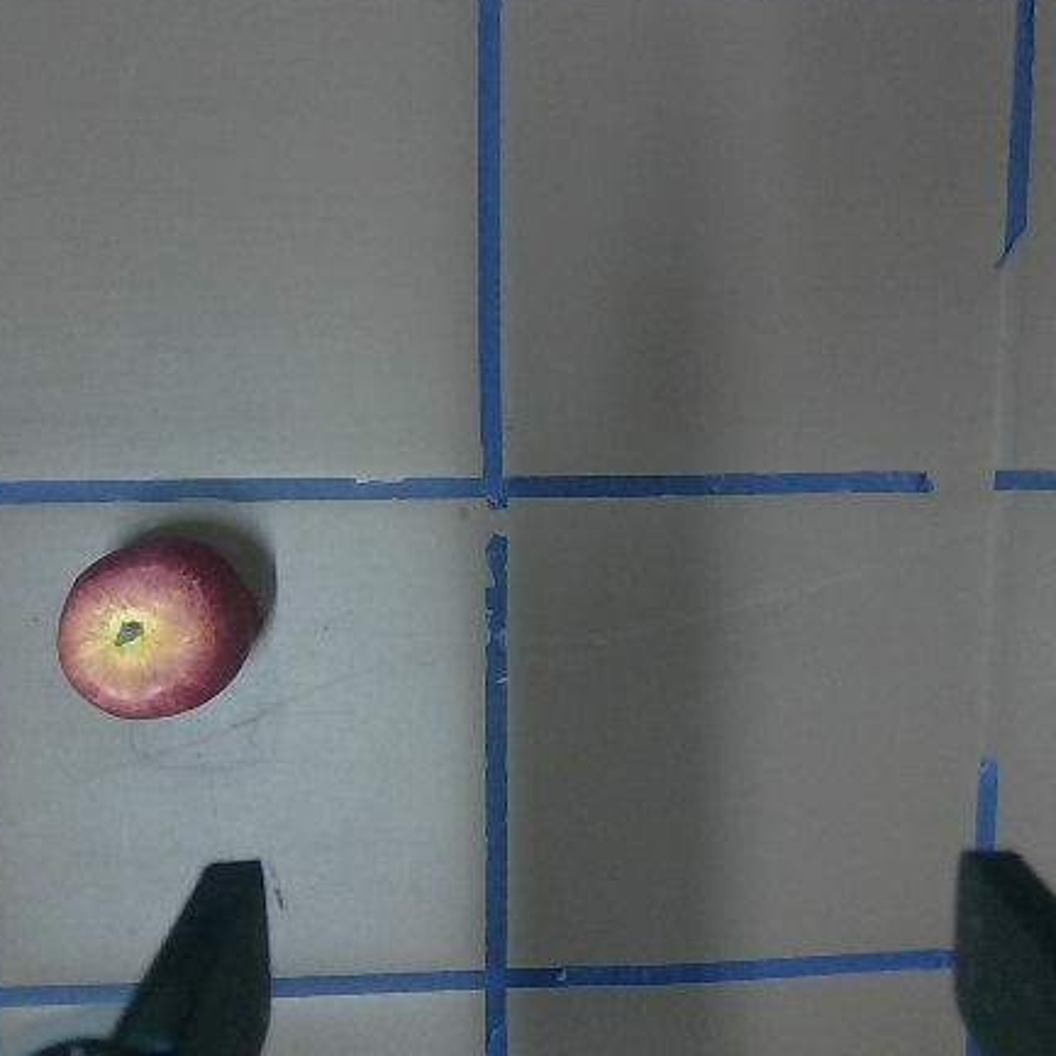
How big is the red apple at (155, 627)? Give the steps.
Physical span ≈ 7.7 cm
Edges: (85, 698), (223, 560)
Apparent span = √((223 - 85)² + (698 - 560)²) = 195 px
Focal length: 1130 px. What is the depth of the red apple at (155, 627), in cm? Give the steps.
Distance = focal length × physical span / apparent span = 1130 × 7.7 / 195 = 44.6 cm
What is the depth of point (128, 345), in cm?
50.0
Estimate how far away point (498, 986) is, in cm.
54.2
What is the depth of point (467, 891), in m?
0.536
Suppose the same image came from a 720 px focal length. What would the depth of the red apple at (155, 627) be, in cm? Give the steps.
Distance = focal length × physical span / apparent span = 720 × 7.7 / 195 = 28.4 cm
